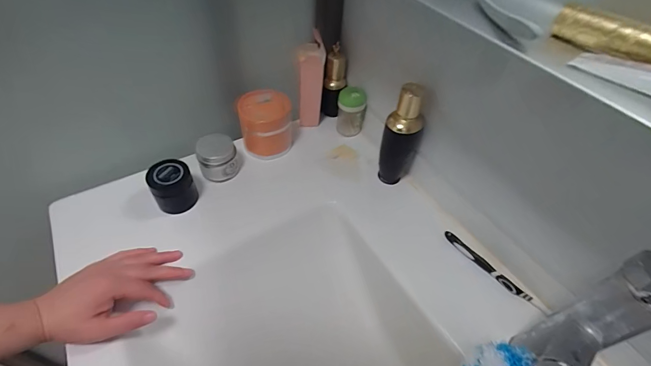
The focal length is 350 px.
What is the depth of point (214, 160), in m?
0.522
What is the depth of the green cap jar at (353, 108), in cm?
62.6
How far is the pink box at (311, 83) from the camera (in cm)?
61.4
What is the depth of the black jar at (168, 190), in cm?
50.2
